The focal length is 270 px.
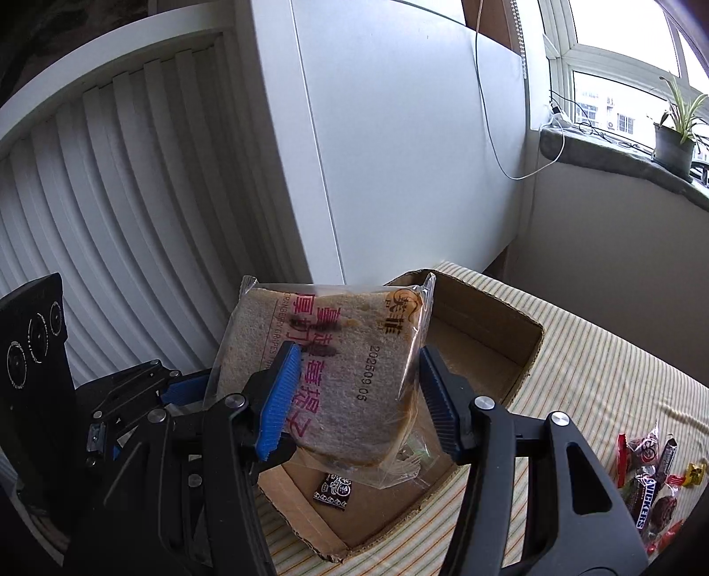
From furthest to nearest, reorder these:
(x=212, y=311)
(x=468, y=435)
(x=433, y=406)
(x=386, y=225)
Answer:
(x=212, y=311) > (x=386, y=225) > (x=433, y=406) > (x=468, y=435)

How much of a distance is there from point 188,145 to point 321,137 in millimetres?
163

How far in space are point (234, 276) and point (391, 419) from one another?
1.024 feet

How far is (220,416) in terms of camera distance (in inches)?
2.61

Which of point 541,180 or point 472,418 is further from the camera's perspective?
point 541,180

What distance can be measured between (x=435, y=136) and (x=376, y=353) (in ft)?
1.026

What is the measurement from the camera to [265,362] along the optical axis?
12.6cm

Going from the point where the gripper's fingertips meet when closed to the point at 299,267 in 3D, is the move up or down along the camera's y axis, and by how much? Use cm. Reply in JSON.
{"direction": "up", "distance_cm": 4.9}

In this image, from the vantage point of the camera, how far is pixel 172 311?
0.989ft

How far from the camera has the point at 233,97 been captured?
209mm

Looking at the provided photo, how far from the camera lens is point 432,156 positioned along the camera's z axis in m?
0.321

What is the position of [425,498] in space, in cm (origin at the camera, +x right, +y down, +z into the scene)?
(4.1, 12.9, 11.9)

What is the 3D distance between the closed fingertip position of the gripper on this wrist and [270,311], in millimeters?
51

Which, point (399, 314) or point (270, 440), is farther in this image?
point (399, 314)

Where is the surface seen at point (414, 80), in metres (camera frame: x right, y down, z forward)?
(0.069, -0.232, 0.251)

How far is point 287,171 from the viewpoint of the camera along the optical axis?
198mm

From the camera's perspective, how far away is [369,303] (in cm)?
11.7

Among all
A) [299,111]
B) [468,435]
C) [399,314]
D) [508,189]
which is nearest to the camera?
[468,435]

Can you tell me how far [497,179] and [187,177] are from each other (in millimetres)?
544

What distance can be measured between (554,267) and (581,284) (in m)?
0.100

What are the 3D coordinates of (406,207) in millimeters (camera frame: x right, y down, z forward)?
(63, -90, 325)

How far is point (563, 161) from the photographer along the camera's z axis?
0.480 metres

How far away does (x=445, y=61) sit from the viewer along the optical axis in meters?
0.267

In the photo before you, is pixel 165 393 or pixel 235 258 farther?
pixel 235 258

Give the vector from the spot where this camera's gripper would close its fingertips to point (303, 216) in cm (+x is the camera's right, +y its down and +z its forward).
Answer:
(-4.5, -9.0, 9.6)

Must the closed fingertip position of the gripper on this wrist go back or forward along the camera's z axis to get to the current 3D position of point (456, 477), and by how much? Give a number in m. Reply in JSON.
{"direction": "forward", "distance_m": 0.040}

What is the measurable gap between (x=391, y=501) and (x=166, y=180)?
381 mm
